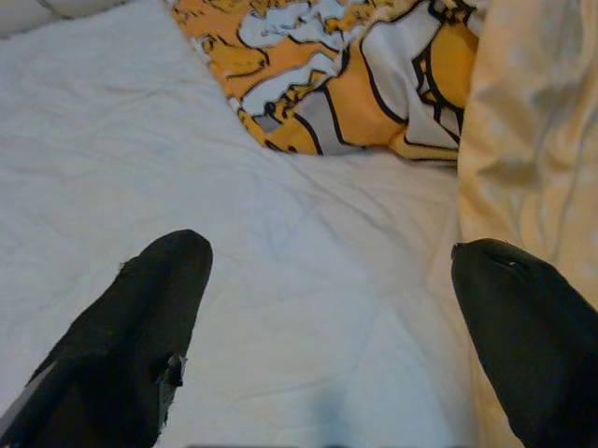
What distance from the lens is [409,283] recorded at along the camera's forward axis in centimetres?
28.7

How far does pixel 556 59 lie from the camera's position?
24.1 cm

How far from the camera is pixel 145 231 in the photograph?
0.365 m

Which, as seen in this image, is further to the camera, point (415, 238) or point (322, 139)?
point (322, 139)

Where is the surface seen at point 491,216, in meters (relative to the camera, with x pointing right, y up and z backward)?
(0.116, 0.005, -0.233)

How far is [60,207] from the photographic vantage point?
1.343ft

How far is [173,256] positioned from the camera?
8.3 cm

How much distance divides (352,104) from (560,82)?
0.177m

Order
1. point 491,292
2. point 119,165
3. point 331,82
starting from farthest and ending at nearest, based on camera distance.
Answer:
1. point 119,165
2. point 331,82
3. point 491,292

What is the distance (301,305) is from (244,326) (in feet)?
0.147

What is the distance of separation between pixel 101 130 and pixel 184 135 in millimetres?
133

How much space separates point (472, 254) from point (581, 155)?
25.2 centimetres

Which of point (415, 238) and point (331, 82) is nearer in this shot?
point (415, 238)

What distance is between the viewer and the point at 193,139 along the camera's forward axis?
0.460 m

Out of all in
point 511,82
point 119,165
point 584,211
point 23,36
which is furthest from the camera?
point 23,36

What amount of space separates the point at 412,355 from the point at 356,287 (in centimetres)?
6.3

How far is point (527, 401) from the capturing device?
0.071 metres

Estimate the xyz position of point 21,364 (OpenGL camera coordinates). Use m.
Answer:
(-0.213, -0.107, -0.287)

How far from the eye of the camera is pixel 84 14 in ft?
2.931

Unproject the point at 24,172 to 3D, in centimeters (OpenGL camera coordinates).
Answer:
(-34.3, 6.4, -46.8)

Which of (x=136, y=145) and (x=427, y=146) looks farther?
(x=136, y=145)

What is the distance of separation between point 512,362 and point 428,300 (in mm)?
209

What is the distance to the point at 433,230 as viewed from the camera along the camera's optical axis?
0.318m
